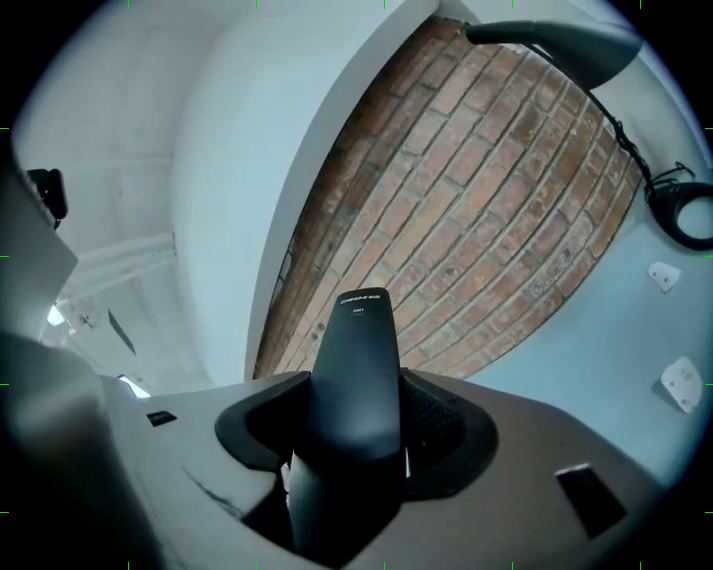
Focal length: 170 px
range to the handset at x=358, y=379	8.7 centimetres
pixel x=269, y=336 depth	84.6 centimetres
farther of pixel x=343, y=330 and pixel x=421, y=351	pixel x=421, y=351
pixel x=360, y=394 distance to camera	8.0 centimetres
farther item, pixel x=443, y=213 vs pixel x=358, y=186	pixel x=358, y=186
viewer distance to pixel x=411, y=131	29.8 centimetres
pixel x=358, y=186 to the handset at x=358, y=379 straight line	43.4 centimetres
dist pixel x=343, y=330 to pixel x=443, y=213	35.2 centimetres
